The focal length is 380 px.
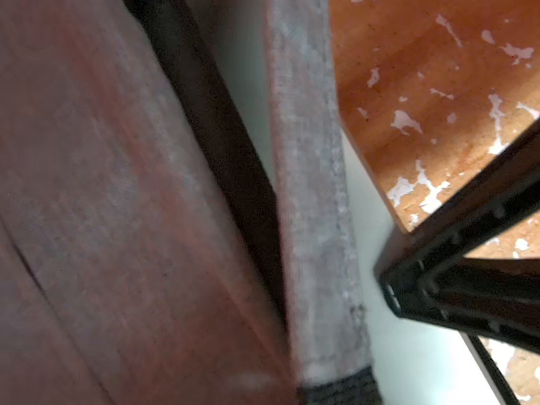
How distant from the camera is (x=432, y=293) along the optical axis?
10.7cm

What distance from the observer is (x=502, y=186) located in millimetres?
82

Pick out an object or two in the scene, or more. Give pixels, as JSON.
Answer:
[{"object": "grey woven strap handle", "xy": [299, 147]}]

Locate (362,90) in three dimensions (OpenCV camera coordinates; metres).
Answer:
(0.054, -0.059, 0.212)

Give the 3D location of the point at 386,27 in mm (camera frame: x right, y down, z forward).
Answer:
(68, -94, 214)

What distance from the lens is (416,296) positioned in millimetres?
111

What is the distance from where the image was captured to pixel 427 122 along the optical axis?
207mm

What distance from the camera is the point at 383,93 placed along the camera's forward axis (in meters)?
0.21

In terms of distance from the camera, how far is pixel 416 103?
209 millimetres

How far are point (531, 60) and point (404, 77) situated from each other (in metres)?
0.08

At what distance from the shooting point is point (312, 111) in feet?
0.25

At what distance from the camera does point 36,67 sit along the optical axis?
10.4cm
